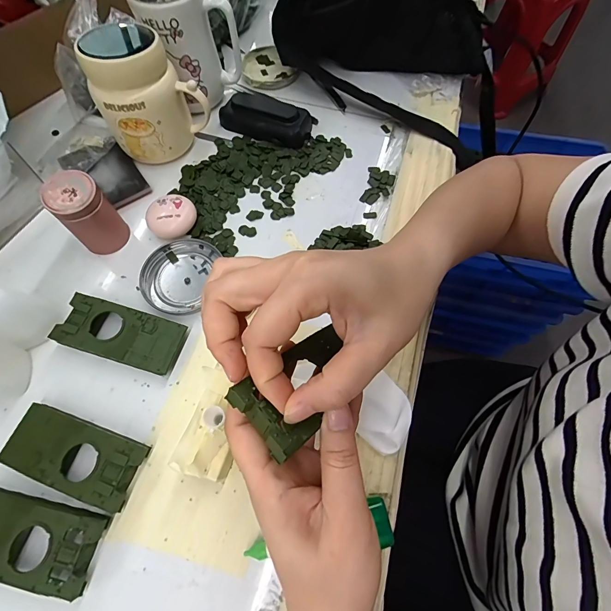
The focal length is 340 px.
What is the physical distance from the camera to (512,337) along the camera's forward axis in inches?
35.65

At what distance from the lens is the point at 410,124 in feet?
1.364

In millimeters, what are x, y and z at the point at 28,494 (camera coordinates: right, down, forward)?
(-210, 143, 257)

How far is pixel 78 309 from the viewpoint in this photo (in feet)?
0.968

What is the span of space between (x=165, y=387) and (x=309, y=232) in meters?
0.202

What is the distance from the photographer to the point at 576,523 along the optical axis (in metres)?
0.212

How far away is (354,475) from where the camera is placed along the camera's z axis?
171mm

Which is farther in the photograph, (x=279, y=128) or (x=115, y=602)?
(x=279, y=128)

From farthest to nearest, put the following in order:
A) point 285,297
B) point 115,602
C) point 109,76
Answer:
point 109,76 > point 115,602 > point 285,297

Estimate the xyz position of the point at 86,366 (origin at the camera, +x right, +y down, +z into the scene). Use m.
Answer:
(-0.190, 0.053, 0.294)

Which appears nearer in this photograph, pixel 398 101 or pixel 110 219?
pixel 110 219

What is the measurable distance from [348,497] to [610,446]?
17.0 centimetres

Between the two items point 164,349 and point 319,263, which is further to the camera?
point 164,349

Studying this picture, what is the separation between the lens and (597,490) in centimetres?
20.6

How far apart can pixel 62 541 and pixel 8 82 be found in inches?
19.38

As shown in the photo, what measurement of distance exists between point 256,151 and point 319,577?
39.3cm

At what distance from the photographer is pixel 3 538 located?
0.230m

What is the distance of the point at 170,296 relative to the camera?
0.323 metres

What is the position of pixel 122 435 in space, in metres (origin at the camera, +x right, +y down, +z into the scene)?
(-0.146, 0.104, 0.271)

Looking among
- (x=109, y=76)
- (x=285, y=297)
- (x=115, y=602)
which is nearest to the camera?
(x=285, y=297)

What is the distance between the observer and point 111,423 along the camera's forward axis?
0.912ft

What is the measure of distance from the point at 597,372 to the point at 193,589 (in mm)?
321

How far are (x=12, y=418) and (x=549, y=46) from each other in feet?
7.420
